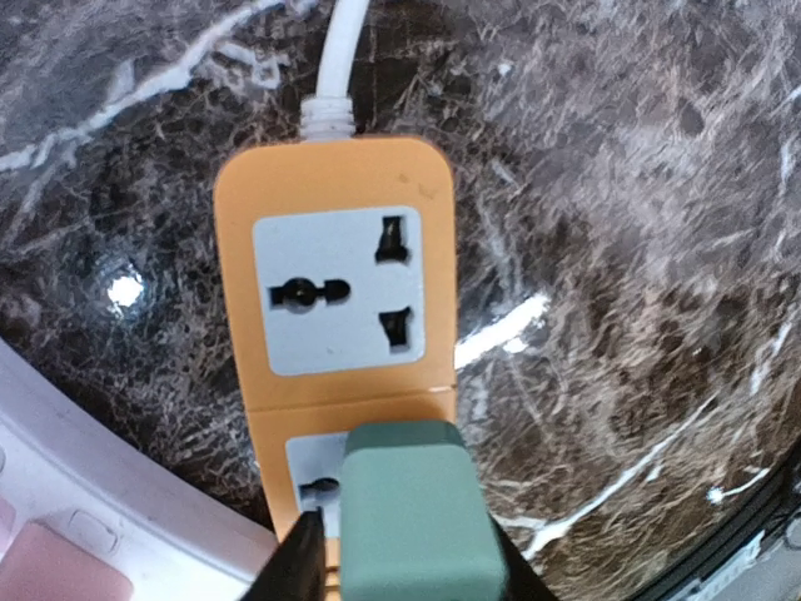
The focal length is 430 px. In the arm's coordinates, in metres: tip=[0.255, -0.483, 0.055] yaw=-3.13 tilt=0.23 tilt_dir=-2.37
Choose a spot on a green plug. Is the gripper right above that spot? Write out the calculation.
Green plug: at (407, 502)
Going straight down, the gripper lands at: (376, 438)
Offset right in the picture ≈ -0.002 m
Offset up in the picture ≈ 0.024 m (measured in the arm's xy plane; from this camera angle, the point appears below the landing spot)
Picture right, in the arm's axes = (cos(yaw), sin(yaw)) = (cos(-3.13), sin(-3.13)) = (-1.000, -0.012)
Picture up, in the arm's axes = (-sin(yaw), cos(yaw)) = (0.012, -1.000)
Move = offset right * picture right + offset up * picture up = -0.002 * (-1.000, -0.012) + 0.024 * (0.012, -1.000) = (0.002, -0.024) m
Target = tip + move = (0.255, -0.483) + (0.002, -0.024) = (0.257, -0.507) m
Distance to move = sqrt(0.002^2 + (-0.024)^2) = 0.024 m
Lined up (within 0.02 m)? 0.024 >= 0.02, so no
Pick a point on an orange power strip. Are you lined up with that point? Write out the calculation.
Orange power strip: at (332, 175)
Going straight down, the gripper lands at: (376, 438)
Offset right in the picture ≈ -0.010 m
Offset up in the picture ≈ 0.079 m
Picture right, in the arm's axes = (cos(yaw), sin(yaw)) = (cos(-3.13), sin(-3.13)) = (-1.000, -0.012)
Picture up, in the arm's axes = (-sin(yaw), cos(yaw)) = (0.012, -1.000)
Move = offset right * picture right + offset up * picture up = -0.010 * (-1.000, -0.012) + 0.079 * (0.012, -1.000) = (0.011, -0.079) m
Target = tip + move = (0.255, -0.483) + (0.011, -0.079) = (0.266, -0.562) m
Distance to move = sqrt(0.011^2 + (-0.079)^2) = 0.080 m
Lined up (within 0.02 m)? 0.080 >= 0.02, so no
